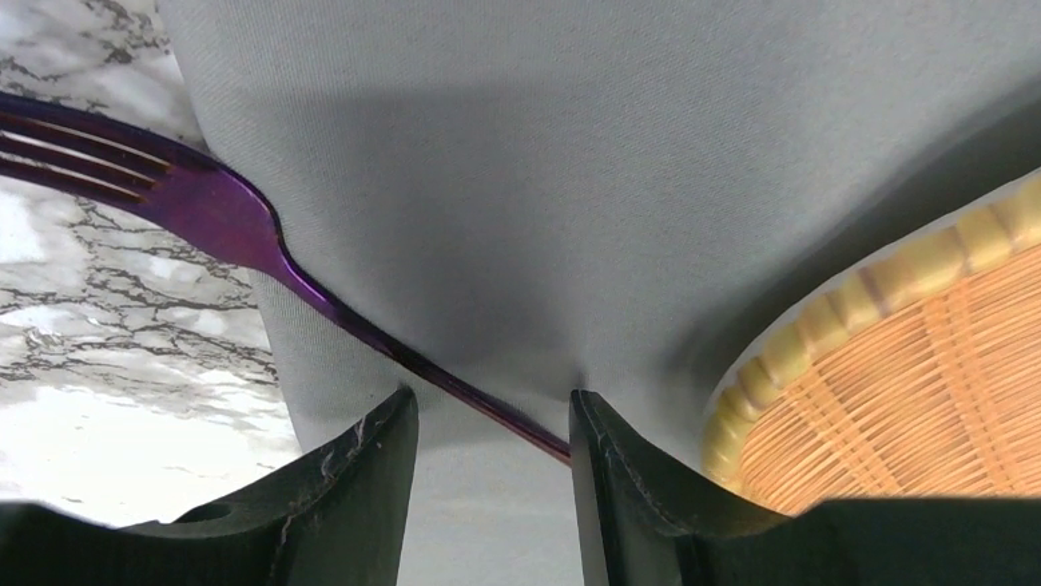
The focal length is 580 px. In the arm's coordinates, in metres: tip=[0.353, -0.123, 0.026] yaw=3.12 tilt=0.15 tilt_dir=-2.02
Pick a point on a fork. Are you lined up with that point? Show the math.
Fork: at (44, 143)
Spot straight below the gripper: (495, 388)
Gap right in the picture ≈ -0.080 m
Gap up in the picture ≈ 0.068 m
Picture right, in the arm's axes = (cos(yaw), sin(yaw)) = (cos(3.12), sin(3.12)) = (-1.000, 0.022)
Picture up, in the arm's axes = (-sin(yaw), cos(yaw)) = (-0.022, -1.000)
Move = gap right × picture right + gap up × picture up = -0.080 × (-1.000, 0.022) + 0.068 × (-0.022, -1.000) = (0.079, -0.070) m
Target = tip + move = (0.353, -0.123) + (0.079, -0.070) = (0.432, -0.193) m
Distance to move = √(0.079² + (-0.070)²) = 0.106 m
Lined up (within 0.02 m)? 0.106 ≥ 0.02, so no
